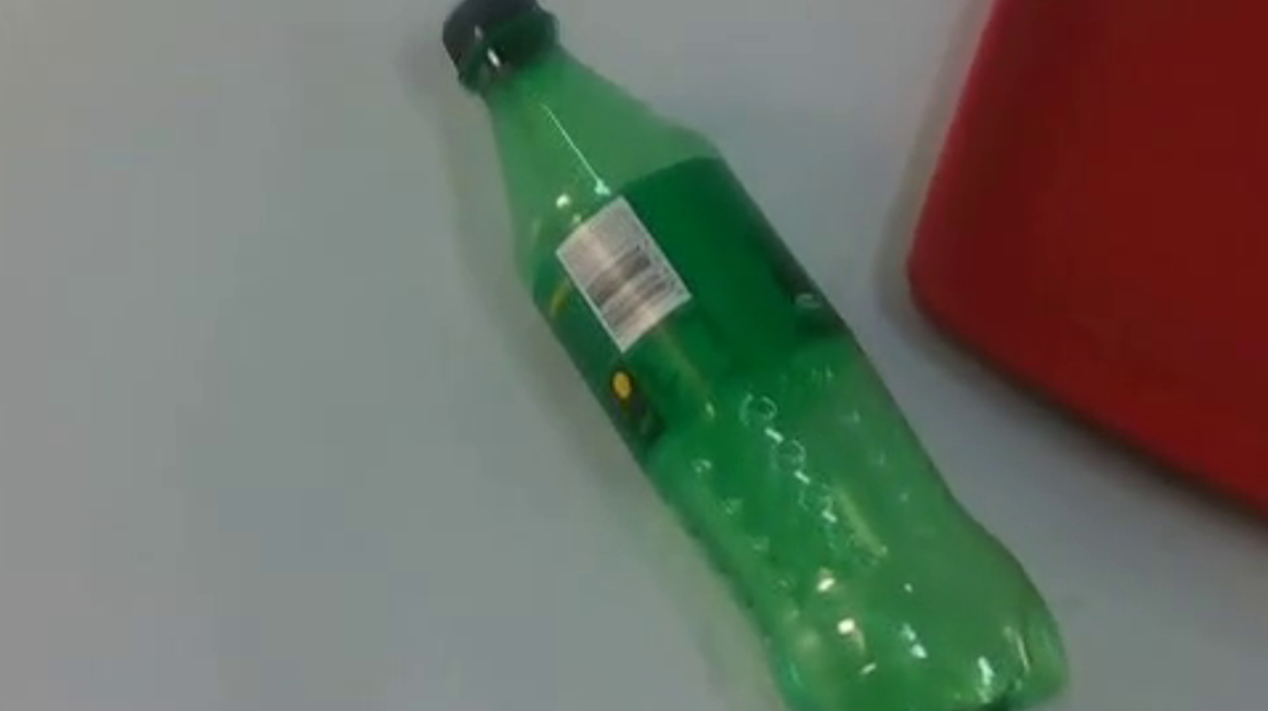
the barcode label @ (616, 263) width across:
2.0 centimeters.
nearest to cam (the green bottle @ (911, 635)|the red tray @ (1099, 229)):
The green bottle.
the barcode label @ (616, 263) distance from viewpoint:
38.5 centimeters.
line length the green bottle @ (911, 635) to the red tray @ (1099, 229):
18.6 centimeters.
